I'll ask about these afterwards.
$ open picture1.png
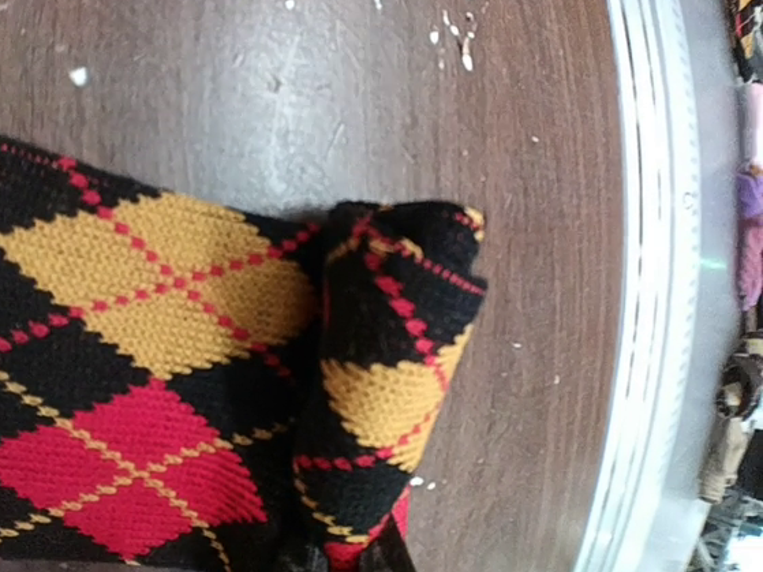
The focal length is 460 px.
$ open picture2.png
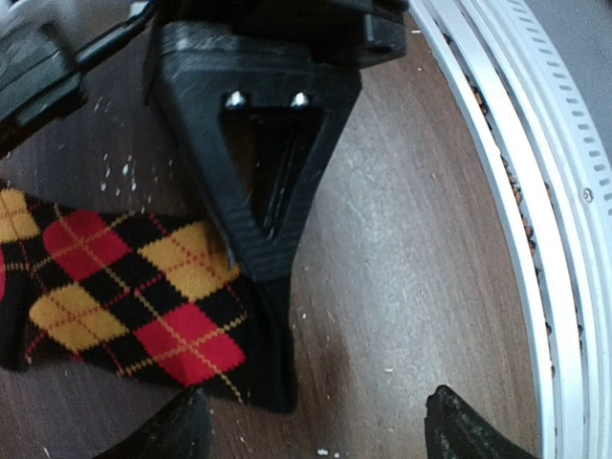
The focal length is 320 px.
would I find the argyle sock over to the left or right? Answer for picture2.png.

left

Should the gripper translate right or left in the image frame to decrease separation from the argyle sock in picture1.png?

left

